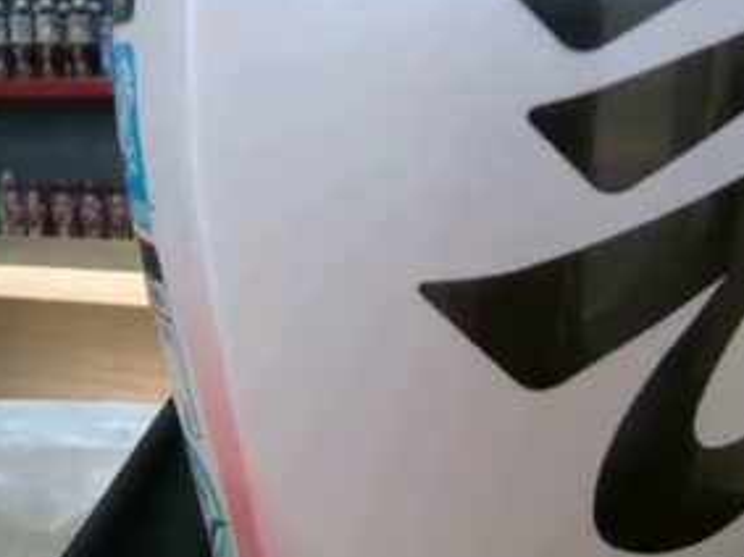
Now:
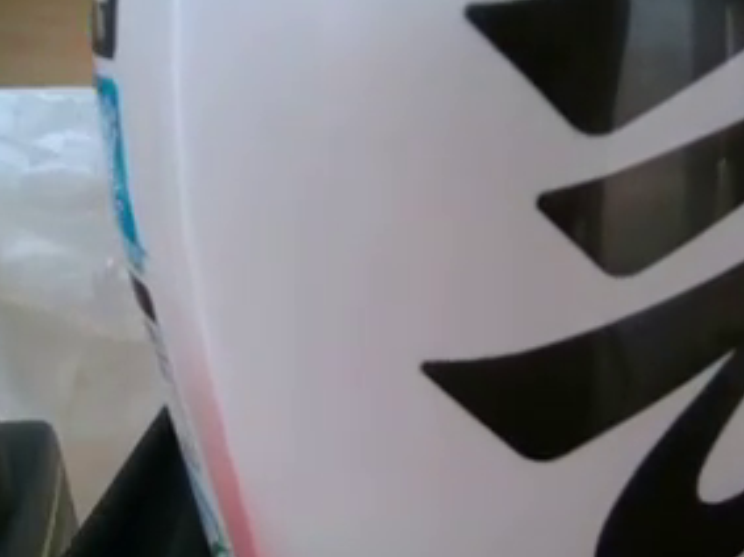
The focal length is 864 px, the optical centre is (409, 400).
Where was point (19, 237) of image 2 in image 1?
out of view
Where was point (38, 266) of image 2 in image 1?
out of view
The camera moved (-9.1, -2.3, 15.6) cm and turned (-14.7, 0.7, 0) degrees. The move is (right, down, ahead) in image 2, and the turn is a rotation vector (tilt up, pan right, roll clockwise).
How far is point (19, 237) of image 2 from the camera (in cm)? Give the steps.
In image 1: out of view, so can't triangulate
Depth ~ 18.9 cm
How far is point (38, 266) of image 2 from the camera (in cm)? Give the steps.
In image 1: out of view, so can't triangulate
Depth ~ 19.4 cm
